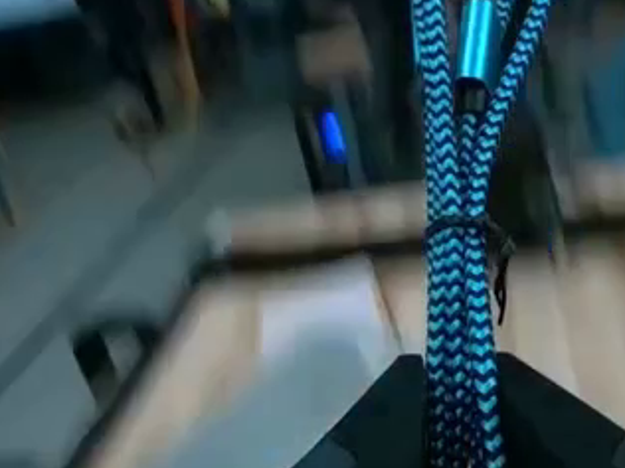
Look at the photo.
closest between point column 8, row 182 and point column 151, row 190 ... point column 151, row 190
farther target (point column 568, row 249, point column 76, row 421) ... point column 76, row 421
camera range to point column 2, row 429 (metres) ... 2.1
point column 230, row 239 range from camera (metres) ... 0.9
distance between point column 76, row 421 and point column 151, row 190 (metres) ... 1.9
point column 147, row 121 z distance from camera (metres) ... 4.7
